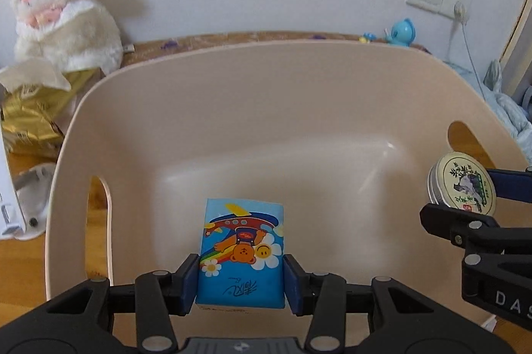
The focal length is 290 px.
the beige plastic bin depth from viewpoint = 26.3 centimeters
width (the bright blue cartoon pack) = 4.2 centimeters
the bright blue cartoon pack depth value = 14.5 centimeters
